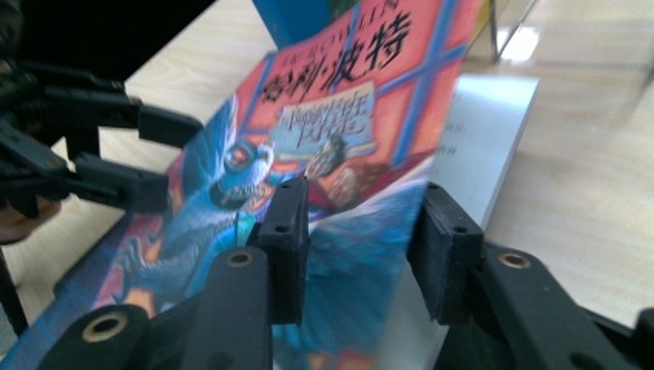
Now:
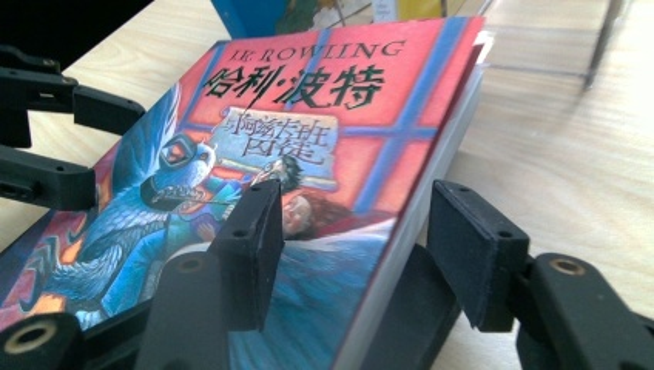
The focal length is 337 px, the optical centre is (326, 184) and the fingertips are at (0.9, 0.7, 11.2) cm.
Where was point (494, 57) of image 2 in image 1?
[543, 54]
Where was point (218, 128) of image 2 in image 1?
[274, 128]
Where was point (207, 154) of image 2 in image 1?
[266, 153]
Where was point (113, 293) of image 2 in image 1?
[194, 287]
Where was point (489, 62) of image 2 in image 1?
[539, 58]
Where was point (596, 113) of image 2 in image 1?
out of view
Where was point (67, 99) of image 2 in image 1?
[132, 116]
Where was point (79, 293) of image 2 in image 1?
[164, 288]
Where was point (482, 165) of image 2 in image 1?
[538, 162]
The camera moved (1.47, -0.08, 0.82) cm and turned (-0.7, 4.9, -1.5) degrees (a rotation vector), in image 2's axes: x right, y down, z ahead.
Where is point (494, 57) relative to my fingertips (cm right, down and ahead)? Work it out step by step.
Same point in image 1: (543, 54)
Lens distortion: small, but the shift is too small to rely on once the turn is undone
Estimated depth ≈ 21.2 cm
Right of the camera ≈ 10.7 cm
Down from the camera ≈ -8.1 cm
From the fingertips = (right, down, depth) - fingertips = (10.7, -8.1, 21.2) - (0.9, 0.7, 11.2) = (9.8, -8.8, 10.0) cm
Between the fingers? no
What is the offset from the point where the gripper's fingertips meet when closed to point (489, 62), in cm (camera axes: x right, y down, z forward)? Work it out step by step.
Same point in image 1: (539, 58)
Lens distortion: small
Without the rotation = (539, 58) rotated by (0.7, -4.9, 1.5) degrees = (505, 65)
Shift in x = 505 - 489 = 16 px
Pixels from centre = 505 - 326 = 179 px
Depth = (focal length × move right - pixels from centre × move ahead) / shift = (337 × 1.47 - 179 × 0.82) / 16 = (495.39 - 146.78) / 16 = 348.61 / 16 = 21.8 cm
Right of the camera ≈ 10.7 cm
Down from the camera ≈ -8.0 cm
From the fingertips = (right, down, depth) - fingertips = (10.7, -8.0, 21.8) - (0.9, 0.7, 11.2) = (9.8, -8.7, 10.6) cm
Between the fingers? no
